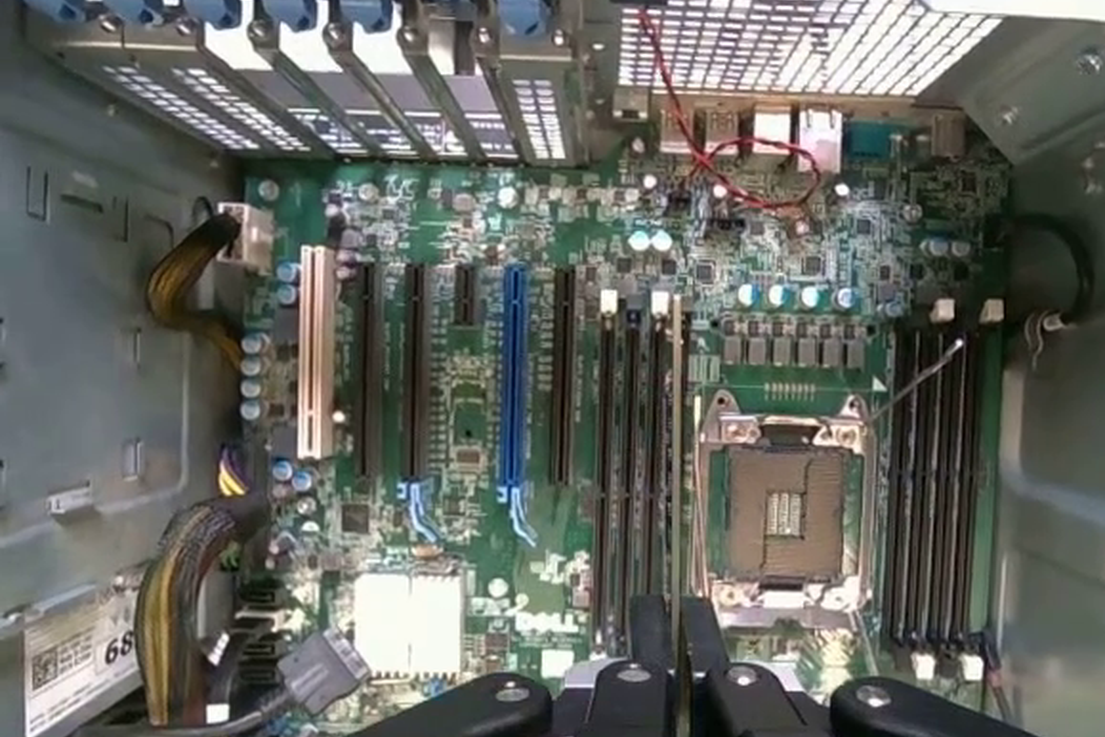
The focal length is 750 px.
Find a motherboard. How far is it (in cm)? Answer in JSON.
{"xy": [544, 396], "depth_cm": 31.5}
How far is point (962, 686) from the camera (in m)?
0.323
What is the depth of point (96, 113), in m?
0.231
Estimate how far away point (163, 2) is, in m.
0.196
